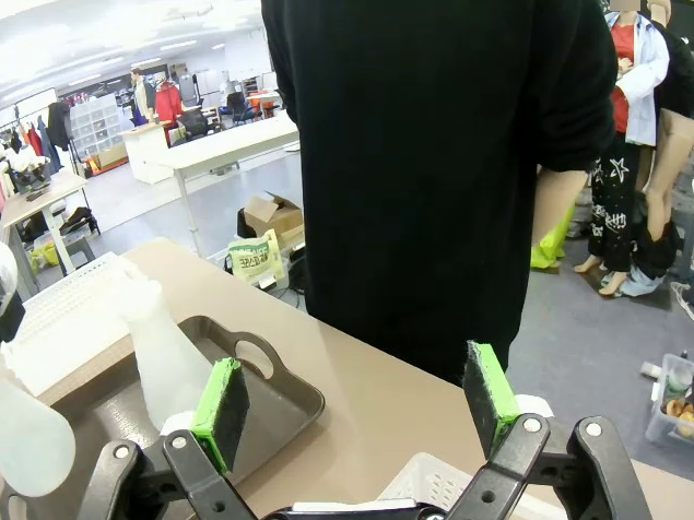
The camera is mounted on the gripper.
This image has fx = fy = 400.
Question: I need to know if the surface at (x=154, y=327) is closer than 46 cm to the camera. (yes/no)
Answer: yes

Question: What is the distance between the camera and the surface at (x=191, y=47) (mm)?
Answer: I'd say 5287 mm.

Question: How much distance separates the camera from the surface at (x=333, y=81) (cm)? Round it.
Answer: It's roughly 40 cm from the lens.

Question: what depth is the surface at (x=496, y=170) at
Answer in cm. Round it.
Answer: It's about 38 cm away.

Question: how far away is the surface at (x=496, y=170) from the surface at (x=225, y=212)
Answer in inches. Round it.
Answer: Around 133 in, point to point.

